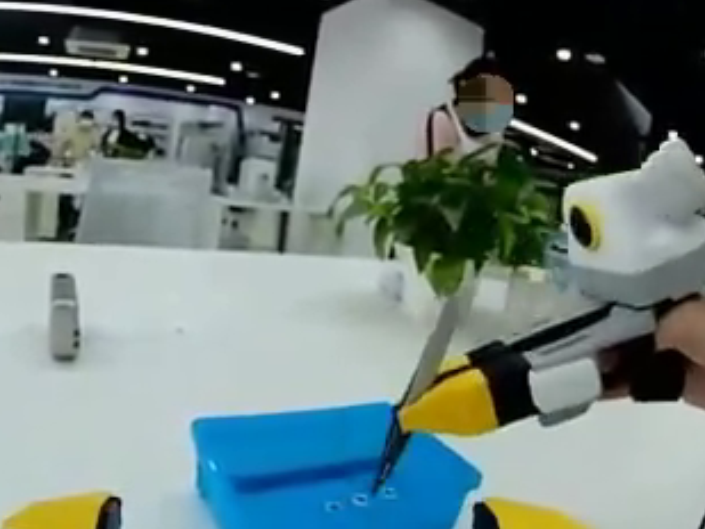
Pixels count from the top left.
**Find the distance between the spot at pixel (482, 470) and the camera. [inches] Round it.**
That's 15 inches.

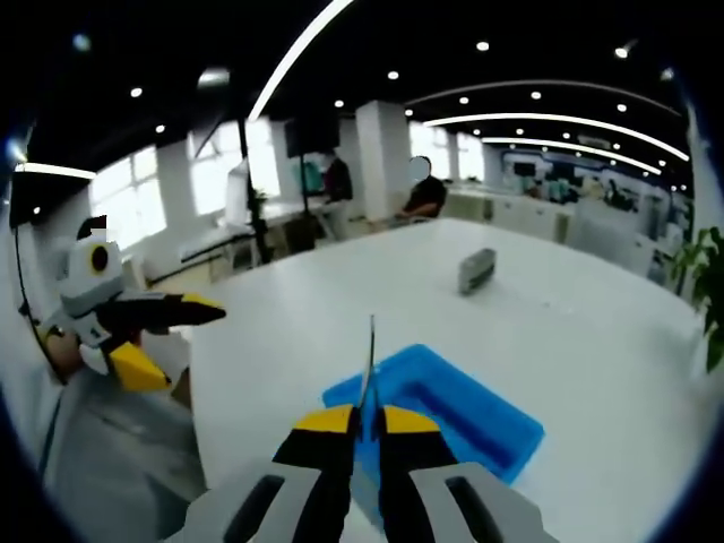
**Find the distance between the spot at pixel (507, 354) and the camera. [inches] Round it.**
That's 11 inches.

